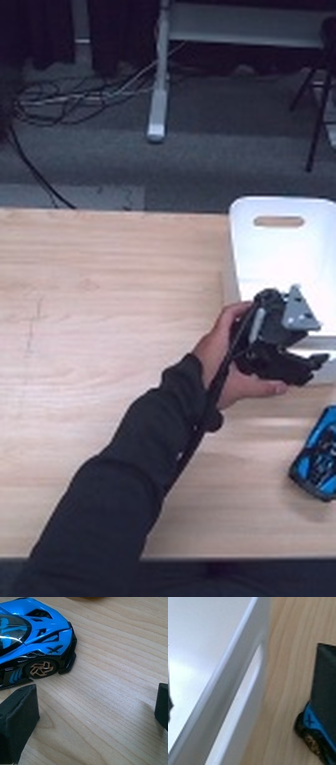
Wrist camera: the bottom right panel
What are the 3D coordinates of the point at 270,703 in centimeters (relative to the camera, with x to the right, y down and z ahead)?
(1.5, 1.9, 25.5)

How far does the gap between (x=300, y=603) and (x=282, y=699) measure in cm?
12.2

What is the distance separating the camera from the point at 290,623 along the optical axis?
0.307 metres

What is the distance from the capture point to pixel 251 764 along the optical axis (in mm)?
227

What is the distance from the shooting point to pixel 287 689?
0.263 meters

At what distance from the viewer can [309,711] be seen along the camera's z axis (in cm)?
22.9

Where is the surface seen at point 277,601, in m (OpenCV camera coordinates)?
(0.026, -0.087, 0.325)

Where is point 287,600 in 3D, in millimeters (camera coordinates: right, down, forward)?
(38, -88, 325)

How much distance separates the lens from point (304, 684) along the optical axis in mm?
267

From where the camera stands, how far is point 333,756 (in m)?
0.211

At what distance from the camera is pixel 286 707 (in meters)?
0.254

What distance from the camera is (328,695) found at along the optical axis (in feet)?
0.327

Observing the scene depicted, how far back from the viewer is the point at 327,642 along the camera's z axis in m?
0.293
